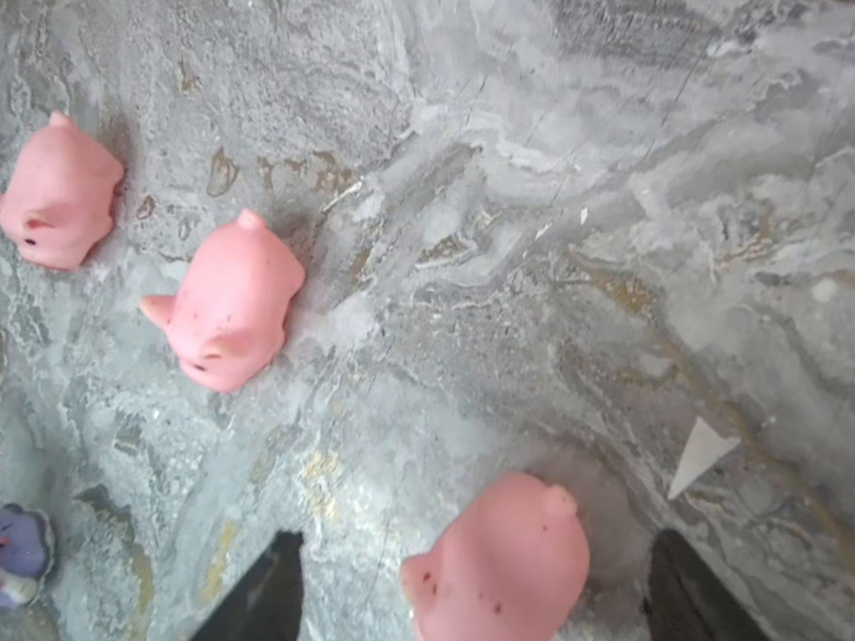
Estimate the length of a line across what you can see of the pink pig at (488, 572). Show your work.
True size ≈ 3.1 cm
Opposite edges: (436, 541), (566, 619)
Size in the image = √((566 - 436)² + (619 - 541)²) = 152 px
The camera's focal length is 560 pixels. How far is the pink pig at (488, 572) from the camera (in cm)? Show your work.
Depth = focal length · true size / size in the image = 560 · 3.1 / 152 = 11.4 cm
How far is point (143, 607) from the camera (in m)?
0.170
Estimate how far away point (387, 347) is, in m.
0.163
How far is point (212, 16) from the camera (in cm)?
21.3
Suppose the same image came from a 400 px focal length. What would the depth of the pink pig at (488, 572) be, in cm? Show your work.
Depth = focal length · true size / size in the image = 400 · 3.1 / 152 = 8.2 cm
